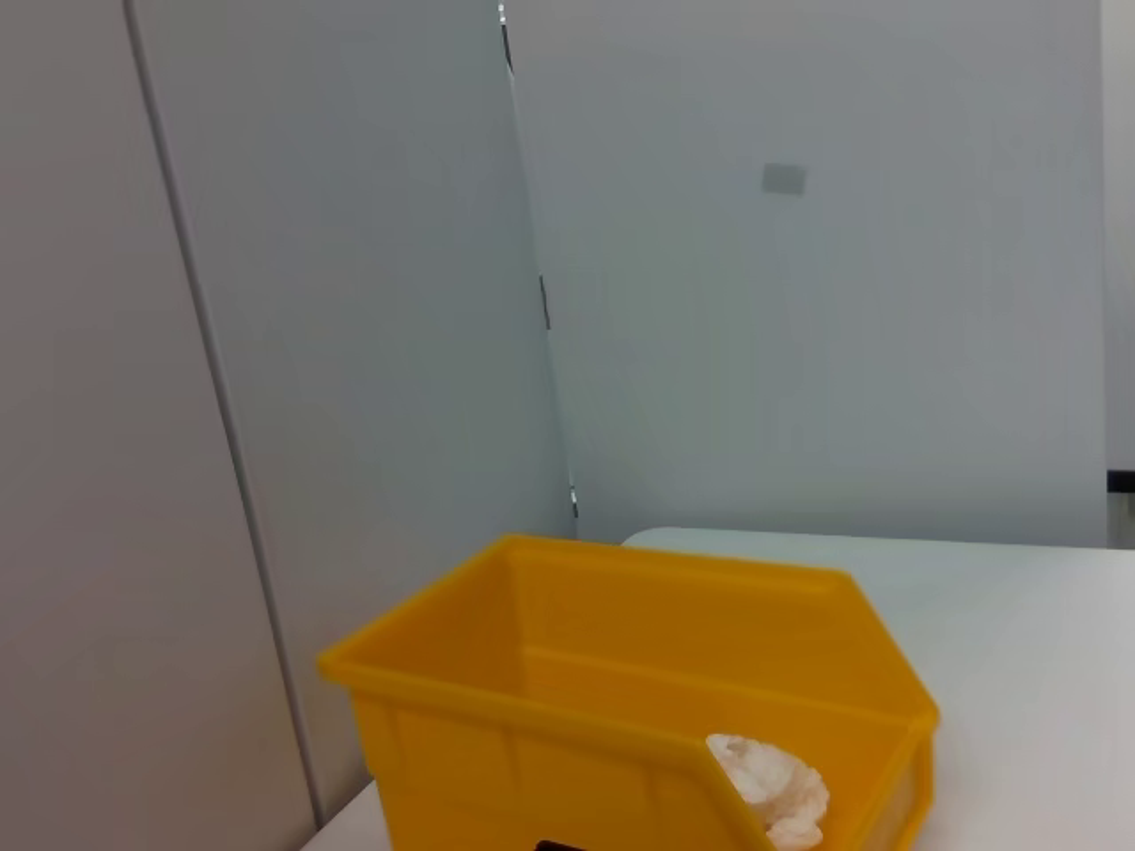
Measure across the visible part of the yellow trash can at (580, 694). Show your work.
Physical size ≈ 24.0 cm
Opposite edges: (350, 694), (928, 694)
Size in the image = 928 − 350 = 578 px
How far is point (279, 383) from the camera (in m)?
0.55
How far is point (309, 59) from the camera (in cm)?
57.9
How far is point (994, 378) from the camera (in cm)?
75.0
